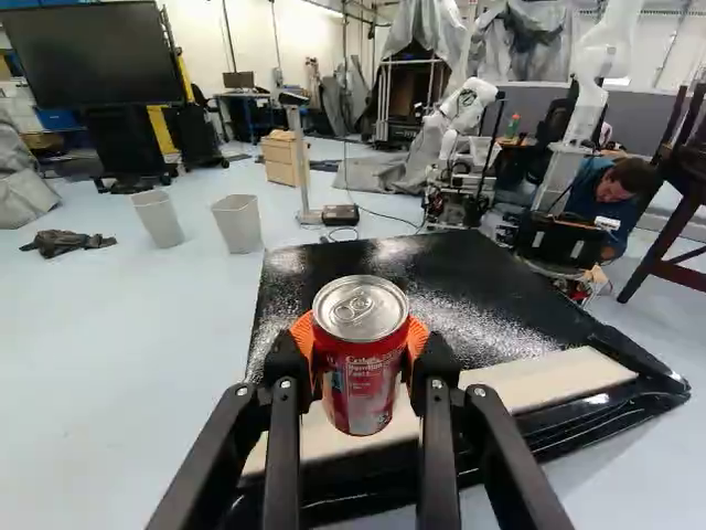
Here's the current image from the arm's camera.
(1) Estimate the camera's range to the black fridge at (474, 316).
Solution: 0.368 meters
(2) Find the distance between the pale strip at (541, 382) and the camera.
Solution: 0.280 meters
(3) What's the distance from my viewpoint to point (527, 173)?
Solution: 2.389 meters
